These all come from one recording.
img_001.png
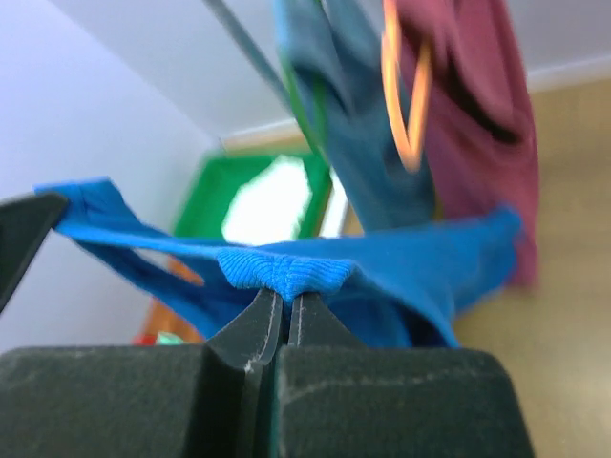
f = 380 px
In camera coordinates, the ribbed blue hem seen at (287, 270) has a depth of 120 millimetres.
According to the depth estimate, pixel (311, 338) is 82 millimetres from the camera.
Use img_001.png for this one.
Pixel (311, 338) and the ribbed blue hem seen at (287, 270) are 40 millimetres apart.
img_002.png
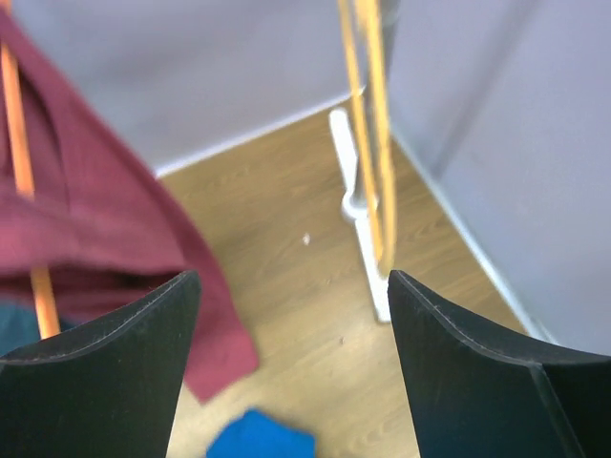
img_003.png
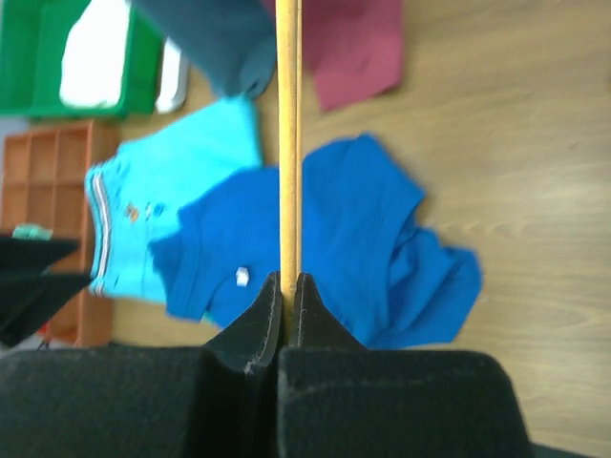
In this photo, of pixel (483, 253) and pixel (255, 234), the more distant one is pixel (255, 234).
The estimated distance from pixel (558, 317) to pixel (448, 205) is 139 millimetres.
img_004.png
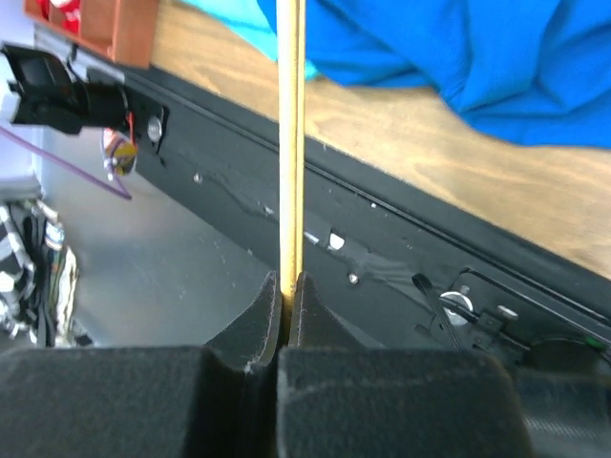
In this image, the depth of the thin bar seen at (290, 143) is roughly 115 millimetres.
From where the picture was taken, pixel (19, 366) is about 33 millimetres away.
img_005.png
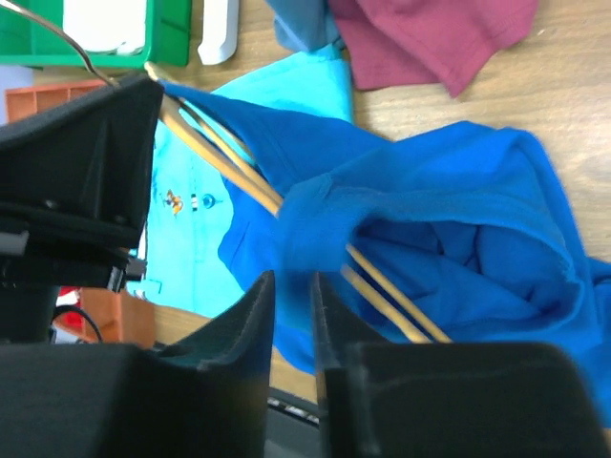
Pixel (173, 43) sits 394 millimetres from the camera.
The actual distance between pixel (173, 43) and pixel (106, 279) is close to 327 millimetres.
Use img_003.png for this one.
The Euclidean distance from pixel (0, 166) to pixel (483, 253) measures 839 millimetres.
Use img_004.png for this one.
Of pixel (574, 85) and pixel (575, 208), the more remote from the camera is pixel (575, 208).
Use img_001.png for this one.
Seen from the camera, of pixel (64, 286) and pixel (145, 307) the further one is pixel (145, 307).
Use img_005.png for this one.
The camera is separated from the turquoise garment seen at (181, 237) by 424 millimetres.
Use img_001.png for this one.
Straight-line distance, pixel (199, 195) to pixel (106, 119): 262 millimetres.
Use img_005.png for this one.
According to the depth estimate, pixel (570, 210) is 247 millimetres from the camera.
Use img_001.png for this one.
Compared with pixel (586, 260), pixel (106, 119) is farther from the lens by 347 millimetres.
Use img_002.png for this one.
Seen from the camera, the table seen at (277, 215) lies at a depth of 623 millimetres.
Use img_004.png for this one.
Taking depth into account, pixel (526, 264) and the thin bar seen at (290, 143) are 257 millimetres apart.
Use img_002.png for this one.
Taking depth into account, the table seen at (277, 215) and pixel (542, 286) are 411 millimetres apart.
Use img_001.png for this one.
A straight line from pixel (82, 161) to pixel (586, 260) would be 902 millimetres long.
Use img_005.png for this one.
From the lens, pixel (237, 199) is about 366 millimetres away.
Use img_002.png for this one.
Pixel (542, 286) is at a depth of 530 millimetres.
